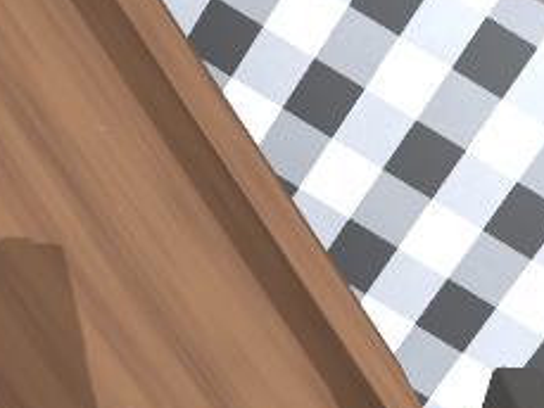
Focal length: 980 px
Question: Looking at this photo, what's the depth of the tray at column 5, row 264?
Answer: 19.2 cm

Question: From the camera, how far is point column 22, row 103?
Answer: 18.6 cm

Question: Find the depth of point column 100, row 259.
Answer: 19.3 cm

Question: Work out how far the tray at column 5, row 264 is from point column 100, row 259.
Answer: 1.9 cm

